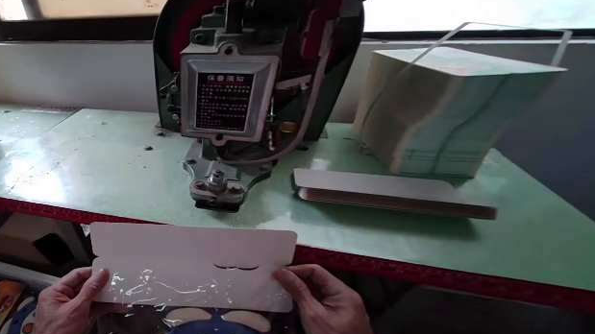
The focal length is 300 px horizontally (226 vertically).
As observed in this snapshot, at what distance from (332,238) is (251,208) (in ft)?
0.403

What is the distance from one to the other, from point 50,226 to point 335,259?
36.74 inches

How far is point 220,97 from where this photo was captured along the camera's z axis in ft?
1.065

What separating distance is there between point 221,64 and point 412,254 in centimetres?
40.3

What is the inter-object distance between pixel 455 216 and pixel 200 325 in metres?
0.406

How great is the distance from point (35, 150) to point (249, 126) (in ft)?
1.791

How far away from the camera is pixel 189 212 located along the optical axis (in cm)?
47.6

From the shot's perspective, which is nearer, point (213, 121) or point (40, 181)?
point (213, 121)

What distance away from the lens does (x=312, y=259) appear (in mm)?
483

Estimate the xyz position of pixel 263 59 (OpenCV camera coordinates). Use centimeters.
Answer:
(-3.0, -14.1, 31.0)

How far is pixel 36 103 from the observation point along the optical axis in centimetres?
84.9

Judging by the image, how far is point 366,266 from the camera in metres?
0.493

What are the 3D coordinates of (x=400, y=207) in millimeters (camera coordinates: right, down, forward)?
(130, 76, 544)

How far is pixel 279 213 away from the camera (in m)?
0.522

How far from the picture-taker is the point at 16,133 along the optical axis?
664 millimetres

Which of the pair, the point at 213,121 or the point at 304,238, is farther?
the point at 304,238

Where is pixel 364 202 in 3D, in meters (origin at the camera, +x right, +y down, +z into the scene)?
(0.085, 0.067, 0.522)

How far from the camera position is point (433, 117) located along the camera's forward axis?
24.20 inches

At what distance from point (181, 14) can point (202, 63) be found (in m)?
0.382

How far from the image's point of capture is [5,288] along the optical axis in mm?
561
